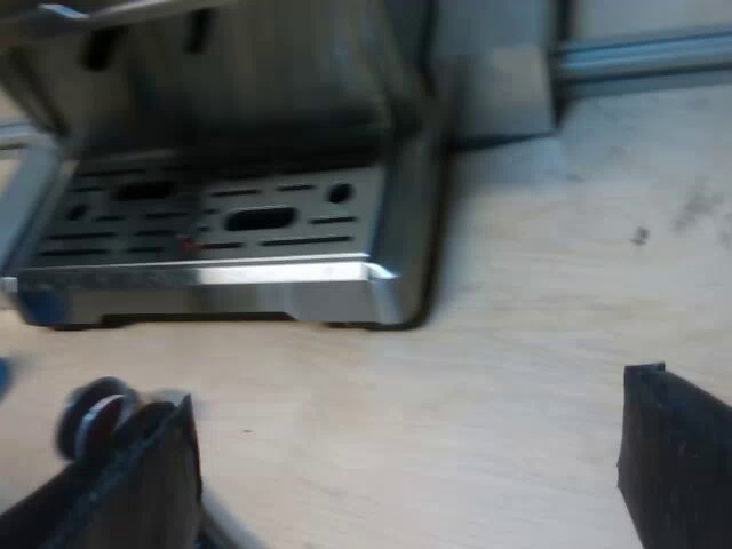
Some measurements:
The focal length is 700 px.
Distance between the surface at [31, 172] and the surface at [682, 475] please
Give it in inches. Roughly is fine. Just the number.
25
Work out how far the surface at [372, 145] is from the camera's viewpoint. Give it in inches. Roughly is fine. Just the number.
19
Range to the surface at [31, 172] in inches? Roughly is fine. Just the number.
24
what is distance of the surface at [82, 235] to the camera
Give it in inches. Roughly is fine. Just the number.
21
